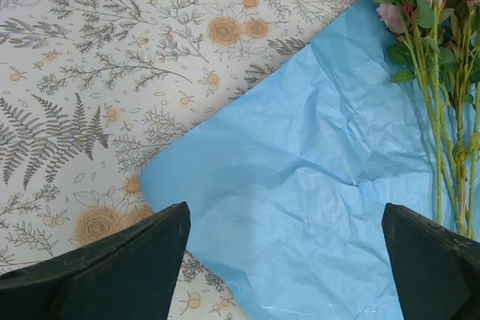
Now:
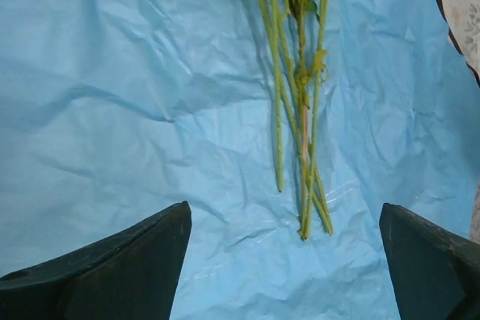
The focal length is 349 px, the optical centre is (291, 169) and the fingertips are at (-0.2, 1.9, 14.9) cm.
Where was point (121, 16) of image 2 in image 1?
[329, 114]
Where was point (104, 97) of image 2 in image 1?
[314, 167]
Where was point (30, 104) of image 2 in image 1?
[273, 171]
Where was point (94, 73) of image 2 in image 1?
[309, 151]
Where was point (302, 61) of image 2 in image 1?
[460, 141]
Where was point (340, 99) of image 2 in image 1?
out of view
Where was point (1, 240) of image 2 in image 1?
[249, 256]
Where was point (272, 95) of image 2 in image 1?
[434, 169]
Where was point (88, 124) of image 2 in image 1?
[304, 185]
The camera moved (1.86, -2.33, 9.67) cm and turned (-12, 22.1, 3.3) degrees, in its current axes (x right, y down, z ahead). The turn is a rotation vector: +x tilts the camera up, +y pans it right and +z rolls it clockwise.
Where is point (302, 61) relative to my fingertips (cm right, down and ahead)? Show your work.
Match in image 1: (460, 141)
Lens distortion: small, but the parallax is too slight for a reliable depth
Estimated depth ≈ 35.0 cm
Right of the camera = (x - centre x) × depth / focal length = (302 - 291) × 35.0 / 349 = 1.1 cm
Down from the camera = (y - centre y) × depth / focal length = (61 - 169) × 35.0 / 349 = -10.8 cm
From the fingertips = (right, down, depth) - fingertips = (1.1, -10.8, 35.0) - (-0.2, 1.9, 14.9) = (1.3, -12.7, 20.1) cm
Between the fingers? no
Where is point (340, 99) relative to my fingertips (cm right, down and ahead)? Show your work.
Match in image 1: out of view, so can't triangulate
Estimated depth ≈ 38.4 cm
Right of the camera = (x - centre x) × depth / focal length = (340 - 291) × 38.4 / 349 = 5.4 cm
Down from the camera = (y - centre y) × depth / focal length = (99 - 169) × 38.4 / 349 = -7.7 cm
From the fingertips = (right, down, depth) - fingertips = (5.4, -7.7, 38.4) - (-0.2, 1.9, 14.9) = (5.6, -9.6, 23.5) cm
Between the fingers? no
